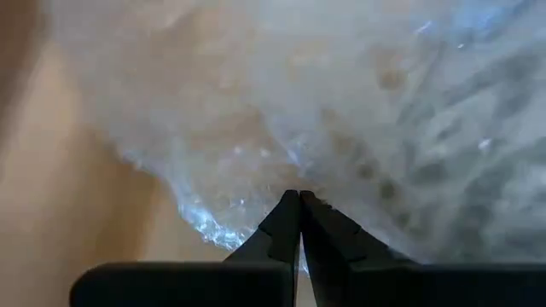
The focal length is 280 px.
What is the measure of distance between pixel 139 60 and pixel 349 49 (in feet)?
0.30

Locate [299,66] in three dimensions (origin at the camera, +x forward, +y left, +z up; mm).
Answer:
(119, -11, 39)

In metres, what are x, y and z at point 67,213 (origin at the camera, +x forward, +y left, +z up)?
(0.108, 0.082, -0.023)

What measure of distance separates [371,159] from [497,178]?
5.3cm

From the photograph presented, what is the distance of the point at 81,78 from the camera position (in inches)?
4.63

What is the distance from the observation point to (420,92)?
0.12m

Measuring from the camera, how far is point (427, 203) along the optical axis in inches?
4.56

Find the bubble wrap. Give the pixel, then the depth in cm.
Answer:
[255,184], 11.7 cm

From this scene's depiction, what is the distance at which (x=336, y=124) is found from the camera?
4.59 inches

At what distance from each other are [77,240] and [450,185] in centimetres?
15.4

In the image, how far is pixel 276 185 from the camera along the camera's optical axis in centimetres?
11.7

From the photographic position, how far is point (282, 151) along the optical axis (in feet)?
0.39

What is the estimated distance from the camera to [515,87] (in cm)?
11.7

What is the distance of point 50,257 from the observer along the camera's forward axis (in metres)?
0.10

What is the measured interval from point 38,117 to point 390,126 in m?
0.14
